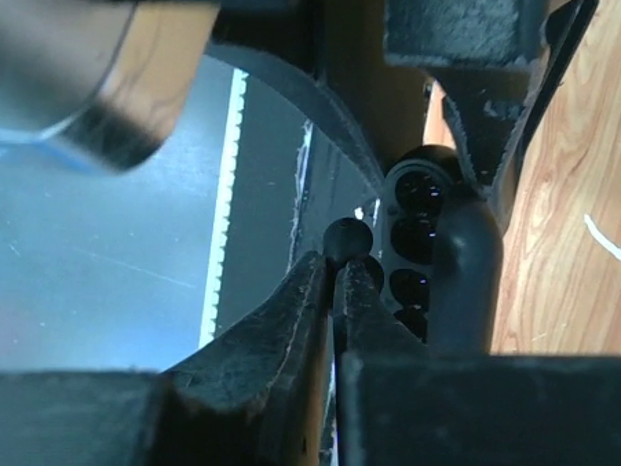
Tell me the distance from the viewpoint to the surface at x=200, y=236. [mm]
436 millimeters
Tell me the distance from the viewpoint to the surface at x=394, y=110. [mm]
159 millimeters
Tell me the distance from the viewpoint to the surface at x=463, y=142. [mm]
131 millimeters
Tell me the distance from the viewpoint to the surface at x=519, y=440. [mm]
31 millimeters
